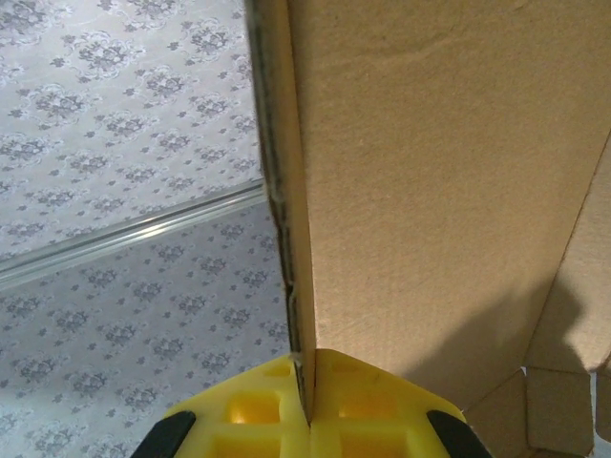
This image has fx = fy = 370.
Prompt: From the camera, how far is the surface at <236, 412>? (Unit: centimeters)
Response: 7.1cm

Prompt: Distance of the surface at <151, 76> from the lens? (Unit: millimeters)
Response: 485mm

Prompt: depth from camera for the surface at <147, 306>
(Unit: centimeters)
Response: 68.4cm

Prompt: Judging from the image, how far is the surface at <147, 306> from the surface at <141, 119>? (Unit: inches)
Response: 13.4in

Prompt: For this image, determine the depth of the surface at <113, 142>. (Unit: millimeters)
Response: 546mm

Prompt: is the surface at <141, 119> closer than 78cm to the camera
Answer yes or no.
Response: yes

